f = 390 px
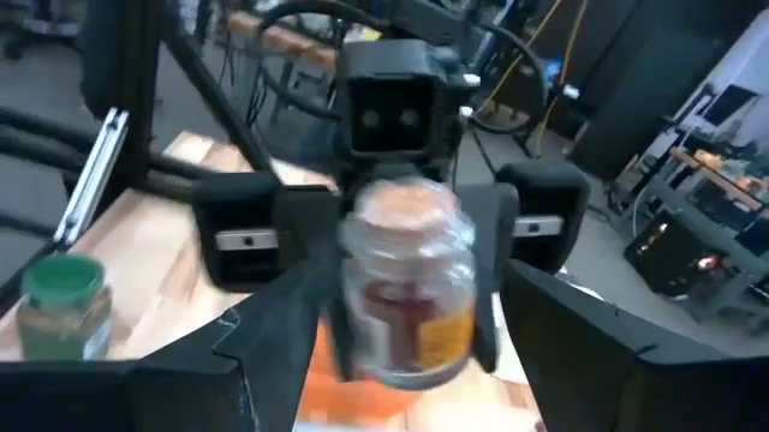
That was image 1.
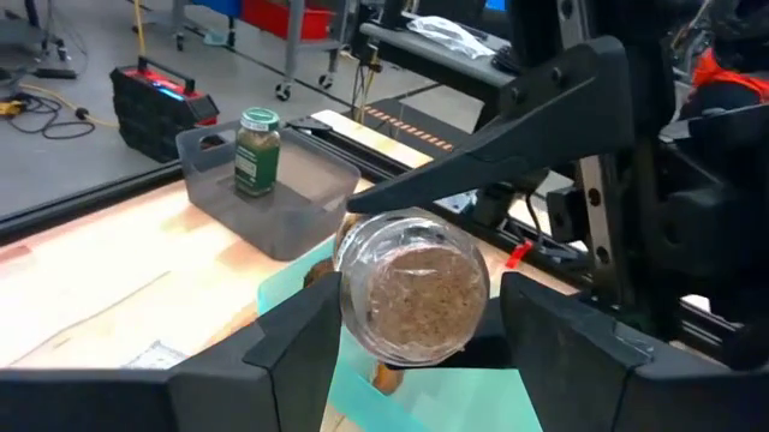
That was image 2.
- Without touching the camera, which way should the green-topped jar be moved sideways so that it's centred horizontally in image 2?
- right
